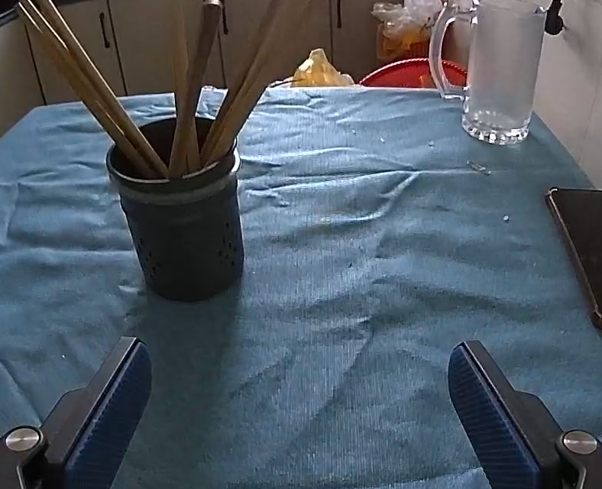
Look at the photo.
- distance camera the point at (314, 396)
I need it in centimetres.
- 25.5 cm
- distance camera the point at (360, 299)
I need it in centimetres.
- 31.0 cm
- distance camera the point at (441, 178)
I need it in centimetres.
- 41.4 cm
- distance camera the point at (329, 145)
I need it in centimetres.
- 46.8 cm
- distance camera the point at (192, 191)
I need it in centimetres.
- 26.1 cm
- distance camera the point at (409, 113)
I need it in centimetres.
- 52.5 cm
